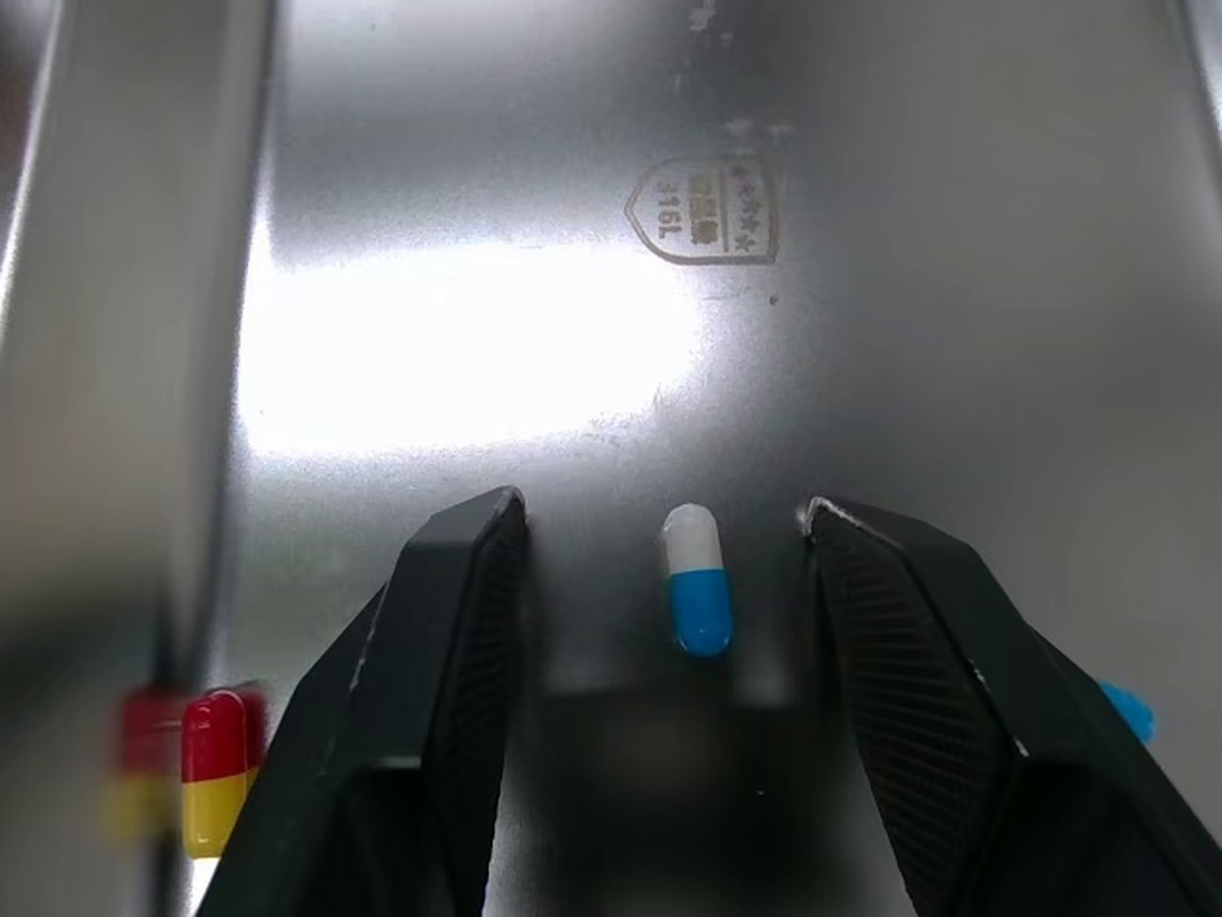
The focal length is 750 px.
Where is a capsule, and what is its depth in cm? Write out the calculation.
Pixel: (690, 530)
Endpoints: (686, 504), (708, 656)
Apparent size = sqrt((708 - 686)^2 + (656 - 504)^2) = 154 px
True size ≈ 2.2 cm
Distance from the camera = focal length * true size / apparent size = 750 * 2.2 / 154 = 10.7 cm
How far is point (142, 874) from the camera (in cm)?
9.1
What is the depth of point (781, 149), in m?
0.125
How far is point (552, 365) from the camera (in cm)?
11.6
